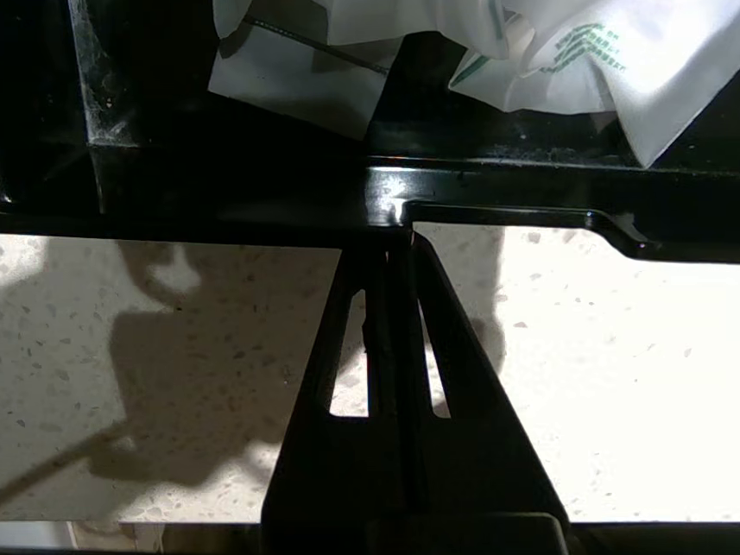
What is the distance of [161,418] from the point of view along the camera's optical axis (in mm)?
188

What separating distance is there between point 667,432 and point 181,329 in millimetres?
176

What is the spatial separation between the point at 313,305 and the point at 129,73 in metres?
0.083

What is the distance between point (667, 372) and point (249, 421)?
146 mm

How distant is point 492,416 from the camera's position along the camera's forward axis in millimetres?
86

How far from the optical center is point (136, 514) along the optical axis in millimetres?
204

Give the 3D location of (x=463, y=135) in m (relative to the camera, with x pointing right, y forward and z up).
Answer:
(0.024, 0.147, 0.037)

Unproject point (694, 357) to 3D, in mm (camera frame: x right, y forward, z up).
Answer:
(111, 198, -28)

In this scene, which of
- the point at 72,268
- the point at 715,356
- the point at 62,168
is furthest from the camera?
the point at 715,356

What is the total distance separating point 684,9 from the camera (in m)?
0.120

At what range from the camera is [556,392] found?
7.83 inches

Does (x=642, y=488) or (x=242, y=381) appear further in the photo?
(x=642, y=488)

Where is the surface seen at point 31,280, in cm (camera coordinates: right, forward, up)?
(-10.2, 16.3, -0.1)

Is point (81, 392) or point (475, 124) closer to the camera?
point (475, 124)

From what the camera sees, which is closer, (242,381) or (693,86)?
(693,86)

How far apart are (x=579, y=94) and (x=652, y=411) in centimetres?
12.6

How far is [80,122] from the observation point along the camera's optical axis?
13.7cm

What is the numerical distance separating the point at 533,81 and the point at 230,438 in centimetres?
14.8

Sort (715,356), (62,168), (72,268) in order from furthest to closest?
1. (715,356)
2. (72,268)
3. (62,168)

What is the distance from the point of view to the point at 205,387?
0.185 meters

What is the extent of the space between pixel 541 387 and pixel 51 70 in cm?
17.4

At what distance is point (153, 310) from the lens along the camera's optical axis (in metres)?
0.171

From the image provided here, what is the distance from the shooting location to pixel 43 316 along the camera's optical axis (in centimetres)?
16.8
